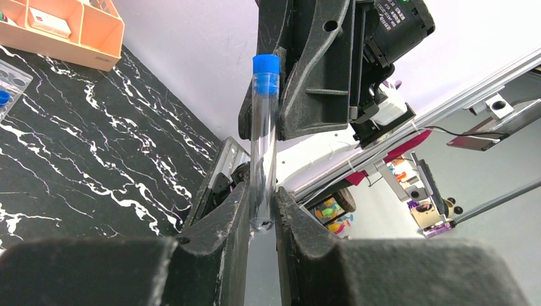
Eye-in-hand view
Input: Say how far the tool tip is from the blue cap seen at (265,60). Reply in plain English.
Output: That's about 6.6 cm.
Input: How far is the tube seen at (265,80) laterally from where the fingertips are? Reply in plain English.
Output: I'd say 0.2 cm right.
